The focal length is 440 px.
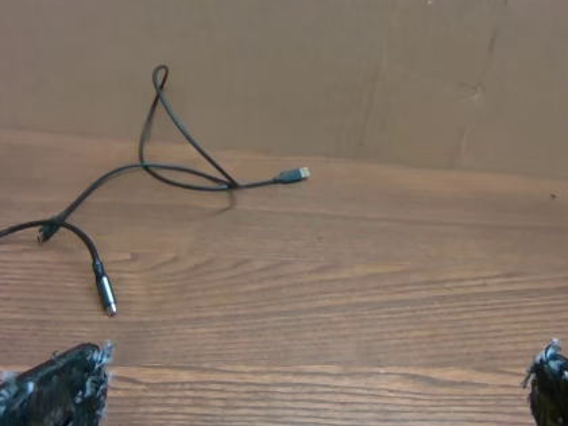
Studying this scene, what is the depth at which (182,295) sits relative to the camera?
0.356 m

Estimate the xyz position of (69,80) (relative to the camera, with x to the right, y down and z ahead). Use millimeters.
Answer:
(-264, -164, 568)

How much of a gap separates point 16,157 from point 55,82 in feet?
0.350

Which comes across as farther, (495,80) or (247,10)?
(495,80)

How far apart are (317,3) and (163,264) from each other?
14.06 inches

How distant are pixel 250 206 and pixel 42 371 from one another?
0.407 m

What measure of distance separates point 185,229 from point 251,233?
2.50 inches

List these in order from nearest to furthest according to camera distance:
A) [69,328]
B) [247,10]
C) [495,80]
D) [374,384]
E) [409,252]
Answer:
[374,384] → [69,328] → [409,252] → [247,10] → [495,80]

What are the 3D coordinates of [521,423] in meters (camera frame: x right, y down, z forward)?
(0.158, 0.141, 0.275)

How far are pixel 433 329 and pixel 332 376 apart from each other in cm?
10.1

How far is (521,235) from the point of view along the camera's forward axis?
1.597 ft

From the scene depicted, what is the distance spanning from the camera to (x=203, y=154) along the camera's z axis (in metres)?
0.582

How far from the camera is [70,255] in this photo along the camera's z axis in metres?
0.385

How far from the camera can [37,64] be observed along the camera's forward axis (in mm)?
558

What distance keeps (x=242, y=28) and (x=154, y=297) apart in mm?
348

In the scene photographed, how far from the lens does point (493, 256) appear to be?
17.51 inches

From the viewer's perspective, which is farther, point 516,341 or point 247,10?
point 247,10

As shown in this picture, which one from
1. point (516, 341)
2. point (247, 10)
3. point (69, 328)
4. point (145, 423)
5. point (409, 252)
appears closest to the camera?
point (145, 423)

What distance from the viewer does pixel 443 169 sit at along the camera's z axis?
0.633 m

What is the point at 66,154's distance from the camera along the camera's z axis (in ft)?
1.808

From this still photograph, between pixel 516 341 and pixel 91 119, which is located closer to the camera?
pixel 516 341

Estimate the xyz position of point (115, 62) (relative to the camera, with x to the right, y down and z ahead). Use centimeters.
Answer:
(-20.5, -18.4, 55.7)

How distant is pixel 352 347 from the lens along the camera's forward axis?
32.3 centimetres
